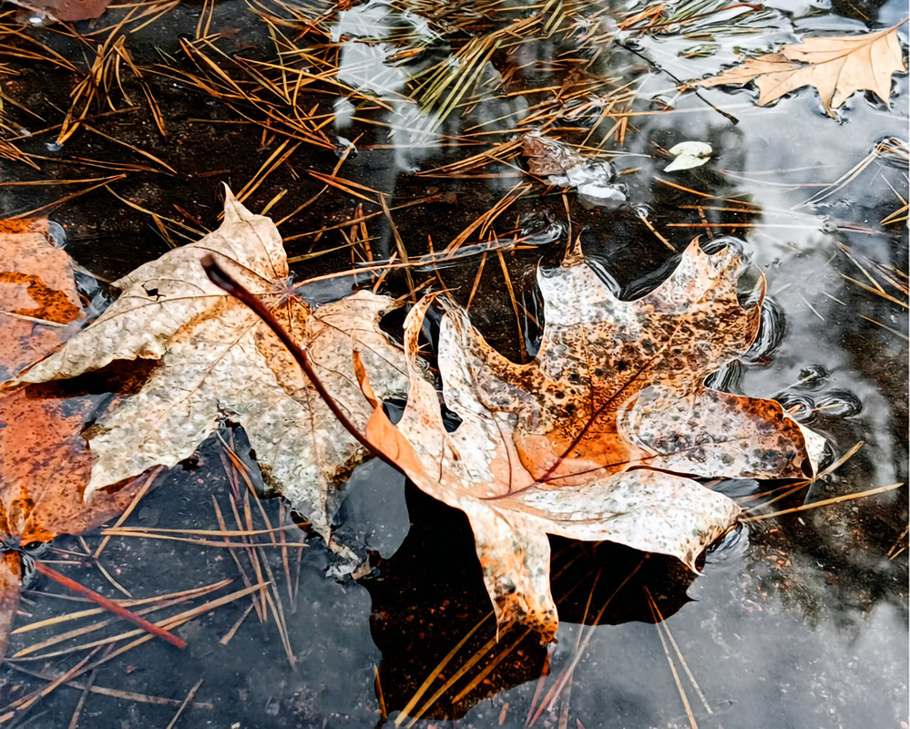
Query: Edge to edge, how wide is the leaf stem at [289, 343]?
Result: 0.003 m
Query: What's the distance to the leaf stem at [289, 343] from the camera position?
[A] 0.243 m [B] 0.371 m [C] 0.104 m [D] 0.158 m
Result: A
